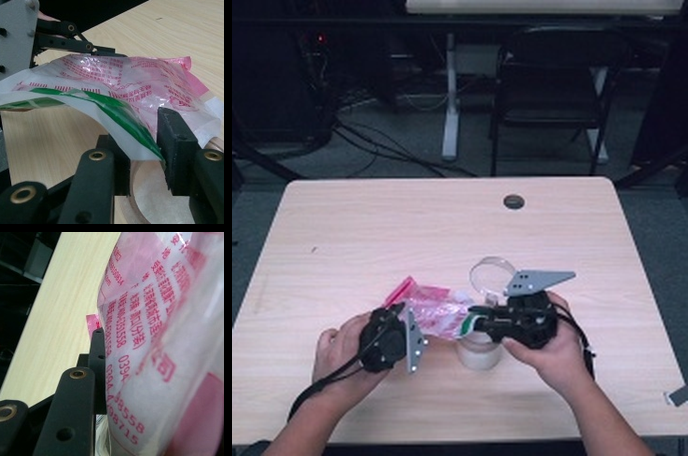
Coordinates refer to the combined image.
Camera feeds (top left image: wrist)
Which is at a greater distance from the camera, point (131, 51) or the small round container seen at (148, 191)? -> Point (131, 51)
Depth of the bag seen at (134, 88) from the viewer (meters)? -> 0.161 meters
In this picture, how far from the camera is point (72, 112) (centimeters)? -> 32.6 centimeters
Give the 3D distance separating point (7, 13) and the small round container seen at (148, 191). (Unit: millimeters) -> 195 millimeters
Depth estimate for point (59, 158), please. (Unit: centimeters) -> 27.3 centimeters
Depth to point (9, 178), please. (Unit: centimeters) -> 37.4 centimeters
